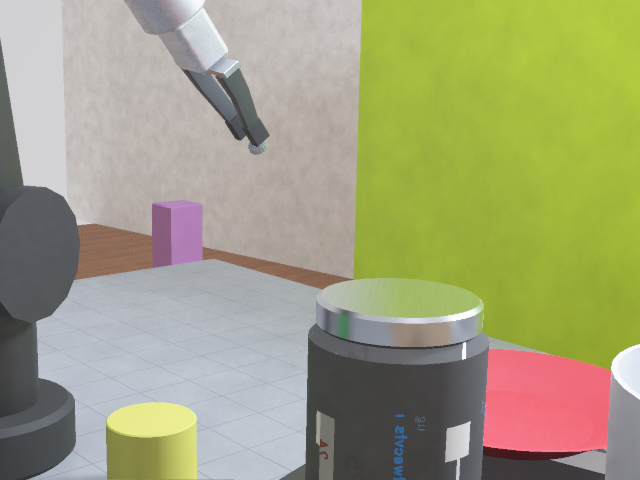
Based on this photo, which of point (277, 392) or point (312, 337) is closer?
point (312, 337)

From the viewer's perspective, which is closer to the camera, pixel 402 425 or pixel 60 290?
pixel 402 425

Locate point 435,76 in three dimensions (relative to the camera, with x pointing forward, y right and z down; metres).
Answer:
(1.201, 0.154, -0.218)

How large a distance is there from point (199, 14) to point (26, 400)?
385mm

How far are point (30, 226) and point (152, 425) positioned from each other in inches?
5.30

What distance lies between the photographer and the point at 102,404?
65.7 cm

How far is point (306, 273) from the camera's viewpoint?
4097 millimetres

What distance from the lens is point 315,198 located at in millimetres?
4094

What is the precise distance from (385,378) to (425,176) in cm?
85.1

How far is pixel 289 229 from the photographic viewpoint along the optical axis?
422.5cm

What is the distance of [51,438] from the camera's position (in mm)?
542

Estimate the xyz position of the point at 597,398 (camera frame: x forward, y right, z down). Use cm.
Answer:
(65.9, 20.3, 11.6)

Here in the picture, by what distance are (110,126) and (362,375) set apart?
4.822 meters

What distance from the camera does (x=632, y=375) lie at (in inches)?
19.76

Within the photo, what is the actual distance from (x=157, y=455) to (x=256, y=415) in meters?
0.153

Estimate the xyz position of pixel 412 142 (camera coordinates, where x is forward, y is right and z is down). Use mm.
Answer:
(1244, 128, -135)

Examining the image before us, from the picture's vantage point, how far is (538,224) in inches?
43.63

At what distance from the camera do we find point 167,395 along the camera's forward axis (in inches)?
26.68

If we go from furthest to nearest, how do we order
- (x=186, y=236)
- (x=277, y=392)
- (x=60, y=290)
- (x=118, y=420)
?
1. (x=186, y=236)
2. (x=277, y=392)
3. (x=60, y=290)
4. (x=118, y=420)

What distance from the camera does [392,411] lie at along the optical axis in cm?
40.6

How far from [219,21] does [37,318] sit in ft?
13.091

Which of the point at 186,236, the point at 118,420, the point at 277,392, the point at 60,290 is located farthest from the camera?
the point at 186,236

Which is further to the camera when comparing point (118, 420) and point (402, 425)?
point (118, 420)
